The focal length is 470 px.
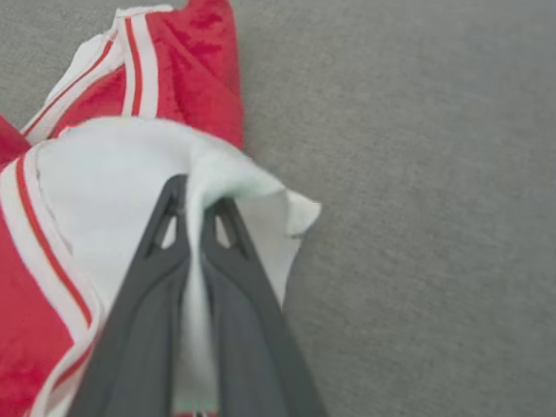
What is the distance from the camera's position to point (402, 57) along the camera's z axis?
27.7 centimetres

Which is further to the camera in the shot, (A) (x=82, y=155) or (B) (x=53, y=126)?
(B) (x=53, y=126)

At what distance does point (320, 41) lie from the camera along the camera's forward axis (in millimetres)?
277

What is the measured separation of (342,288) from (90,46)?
18.2 cm

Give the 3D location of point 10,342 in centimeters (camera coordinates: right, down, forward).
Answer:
(-8.2, 4.2, 13.4)

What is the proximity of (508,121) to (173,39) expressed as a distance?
0.589 feet

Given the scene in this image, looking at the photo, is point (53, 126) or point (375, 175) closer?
point (53, 126)

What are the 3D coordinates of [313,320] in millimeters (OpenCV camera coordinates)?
(14, 46, 204)

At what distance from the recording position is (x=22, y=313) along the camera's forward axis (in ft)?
0.438

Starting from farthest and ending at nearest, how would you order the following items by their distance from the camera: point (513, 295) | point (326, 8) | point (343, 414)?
point (326, 8) → point (513, 295) → point (343, 414)

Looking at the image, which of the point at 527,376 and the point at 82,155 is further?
the point at 527,376

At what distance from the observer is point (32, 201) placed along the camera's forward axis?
0.134 meters

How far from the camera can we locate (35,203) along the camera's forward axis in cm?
13.3

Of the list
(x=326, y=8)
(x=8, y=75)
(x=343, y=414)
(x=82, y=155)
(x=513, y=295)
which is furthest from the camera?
(x=326, y=8)

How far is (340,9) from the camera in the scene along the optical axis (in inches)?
11.55

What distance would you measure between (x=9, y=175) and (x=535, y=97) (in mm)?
268

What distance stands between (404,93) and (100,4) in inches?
7.78

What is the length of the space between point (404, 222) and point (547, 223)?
6.5 centimetres

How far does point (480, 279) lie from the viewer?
22.0cm

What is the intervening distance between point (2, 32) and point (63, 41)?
45 mm

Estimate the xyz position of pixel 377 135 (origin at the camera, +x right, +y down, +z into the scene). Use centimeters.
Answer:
(5.0, -3.8, 24.8)

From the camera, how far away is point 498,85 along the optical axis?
274 millimetres

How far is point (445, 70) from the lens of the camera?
10.85 inches
